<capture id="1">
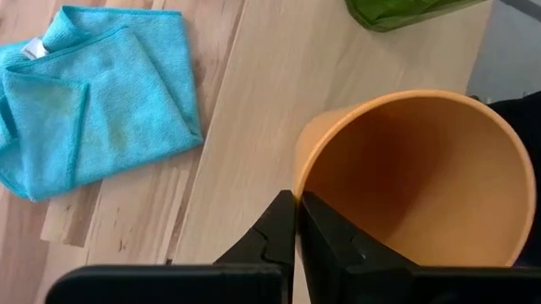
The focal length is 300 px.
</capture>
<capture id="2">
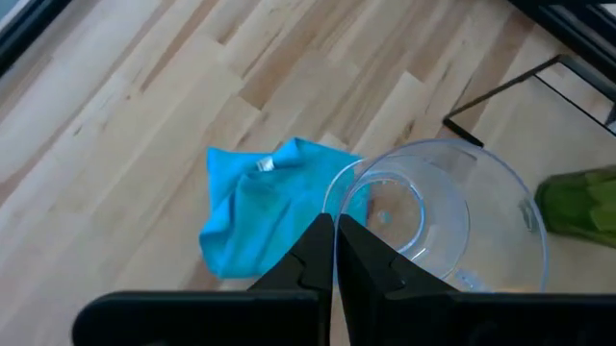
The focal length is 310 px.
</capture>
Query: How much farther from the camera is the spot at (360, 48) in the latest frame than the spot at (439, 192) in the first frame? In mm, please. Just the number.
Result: 304
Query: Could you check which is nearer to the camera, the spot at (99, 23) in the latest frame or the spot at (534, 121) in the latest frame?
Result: spot at (534, 121) in the latest frame
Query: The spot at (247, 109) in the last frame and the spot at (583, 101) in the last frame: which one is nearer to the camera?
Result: spot at (247, 109) in the last frame
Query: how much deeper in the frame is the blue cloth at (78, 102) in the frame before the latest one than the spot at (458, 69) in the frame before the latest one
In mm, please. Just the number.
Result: 58
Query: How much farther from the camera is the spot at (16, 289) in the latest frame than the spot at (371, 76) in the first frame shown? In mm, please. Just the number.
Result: 129
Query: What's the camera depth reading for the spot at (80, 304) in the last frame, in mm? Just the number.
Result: 368
